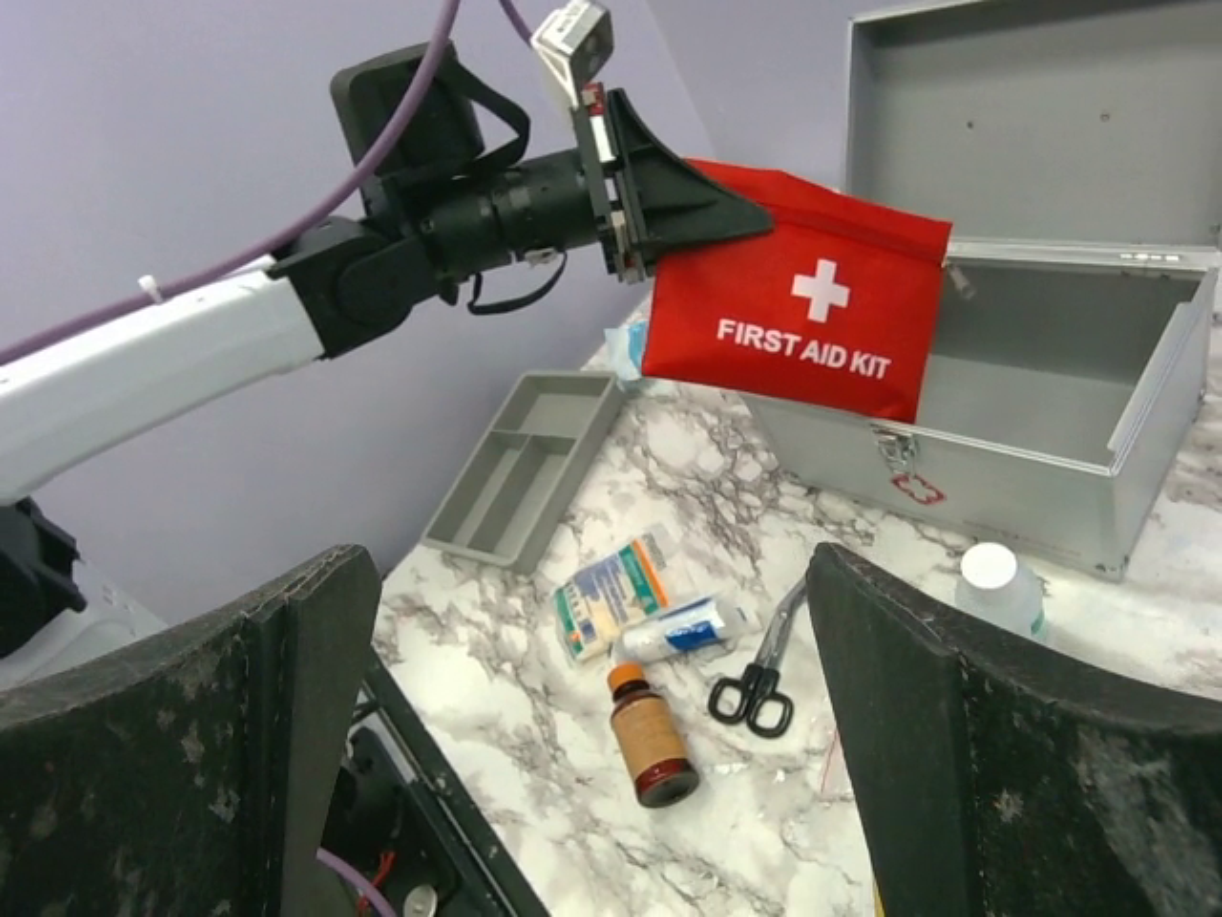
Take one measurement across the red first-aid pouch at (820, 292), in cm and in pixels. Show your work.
Physical span ≈ 16.8 cm
Edge pixels: (660, 263), (936, 314)
Span in pixels = √((936 - 660)² + (314 - 263)²) = 281 px
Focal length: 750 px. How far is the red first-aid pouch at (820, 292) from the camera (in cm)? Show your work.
Depth = focal length · physical span / span in pixels = 750 · 16.8 / 281 = 44.8 cm
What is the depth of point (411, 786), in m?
0.632
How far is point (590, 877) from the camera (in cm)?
51.8
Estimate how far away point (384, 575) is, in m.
0.873
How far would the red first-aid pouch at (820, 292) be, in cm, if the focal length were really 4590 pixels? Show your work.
Depth = focal length · physical span / span in pixels = 4590 · 16.8 / 281 = 274.4 cm
